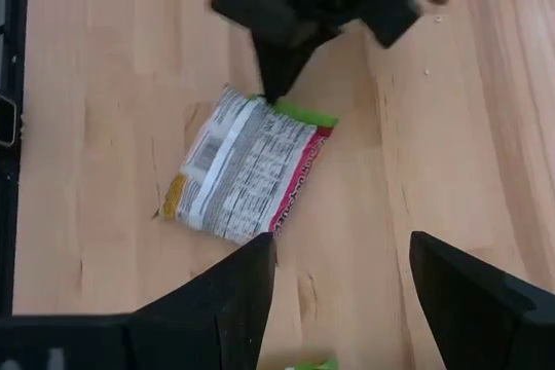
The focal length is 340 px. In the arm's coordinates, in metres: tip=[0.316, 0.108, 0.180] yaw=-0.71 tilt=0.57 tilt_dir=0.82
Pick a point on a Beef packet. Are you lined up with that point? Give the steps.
Beef packet: at (238, 181)
Spot straight below the gripper: (322, 252)
Gap right in the image ~ -0.068 m
Gap up in the image ~ 0.054 m
Image right, in the arm's axes = (cos(yaw), sin(yaw)) = (cos(-0.71), sin(-0.71)) = (0.758, -0.652)
Image up, in the arm's axes = (-sin(yaw), cos(yaw)) = (0.652, 0.758)
Move = gap right * image right + gap up * image up = -0.068 * (0.758, -0.652) + 0.054 * (0.652, 0.758) = (-0.016, 0.085) m
New position = tip + move = (0.316, 0.108) + (-0.016, 0.085) = (0.300, 0.193) m
Length of the move = sqrt((-0.016)**2 + 0.085**2) = 0.086 m
Lined up (within 0.02 m)? 0.086 >= 0.02, so no
